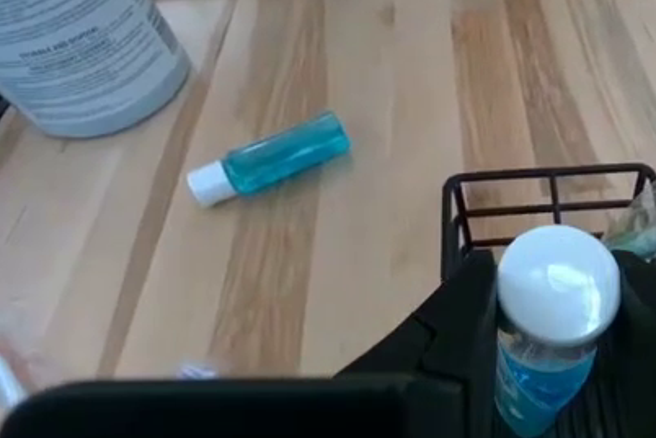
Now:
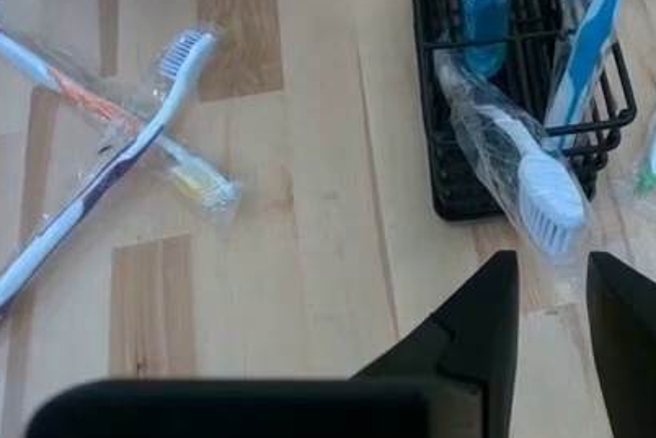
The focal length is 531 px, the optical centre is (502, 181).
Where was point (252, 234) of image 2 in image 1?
out of view
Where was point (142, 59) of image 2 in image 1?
hidden
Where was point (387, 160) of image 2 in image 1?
out of view
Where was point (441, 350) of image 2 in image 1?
on the gripper
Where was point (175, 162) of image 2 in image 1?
out of view
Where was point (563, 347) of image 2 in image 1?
out of view
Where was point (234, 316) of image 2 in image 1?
out of view
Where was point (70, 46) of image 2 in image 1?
[66, 368]
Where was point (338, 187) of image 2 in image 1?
out of view
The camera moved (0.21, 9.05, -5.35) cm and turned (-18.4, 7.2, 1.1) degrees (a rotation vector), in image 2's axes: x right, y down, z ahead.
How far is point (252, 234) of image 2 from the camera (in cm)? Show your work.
Same point in image 1: out of view, so can't triangulate
Depth: about 26.6 cm
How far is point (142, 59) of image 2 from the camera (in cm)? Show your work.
Same point in image 1: hidden, so can't triangulate
Depth: about 29.6 cm
